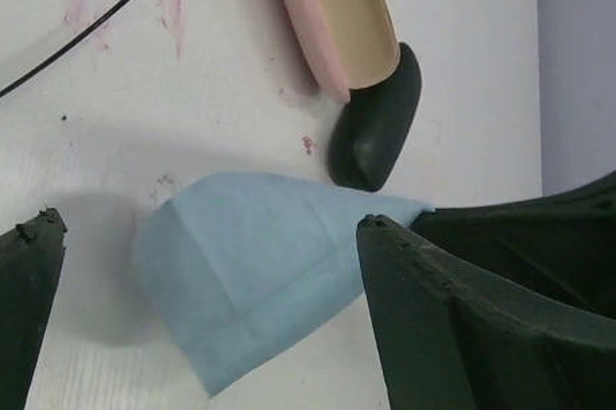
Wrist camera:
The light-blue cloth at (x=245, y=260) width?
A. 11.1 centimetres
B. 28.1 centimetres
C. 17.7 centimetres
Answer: A. 11.1 centimetres
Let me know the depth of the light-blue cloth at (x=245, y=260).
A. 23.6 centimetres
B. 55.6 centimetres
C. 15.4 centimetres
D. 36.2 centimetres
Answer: A. 23.6 centimetres
